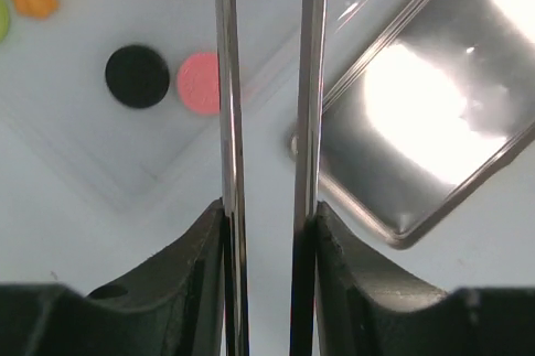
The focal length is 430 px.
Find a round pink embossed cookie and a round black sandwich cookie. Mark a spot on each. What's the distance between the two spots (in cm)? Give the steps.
Round pink embossed cookie: at (198, 77), depth ≈ 30.9 cm
Round black sandwich cookie: at (136, 69), depth ≈ 30.8 cm
Gap across the image ≈ 4.5 cm
Depth gap = 30.9 - 30.8 = 0.1 cm
Total distance = sqrt(gap across the image^2 + depth gap^2) = sqrt(4.5^2 + 0.1^2) = 4.5 cm
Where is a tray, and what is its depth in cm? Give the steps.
Pixel: (489, 53)
Opposite edges: (387, 27), (510, 157)
Apparent size = sqrt((510 - 387)^2 + (157 - 27)^2) = 179 px
Physical size ≈ 12.3 cm
Distance = focal length * physical size / apparent size = 430 * 12.3 / 179 = 29.5 cm
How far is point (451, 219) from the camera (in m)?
0.31
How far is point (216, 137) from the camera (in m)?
0.32
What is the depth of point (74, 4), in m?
0.32
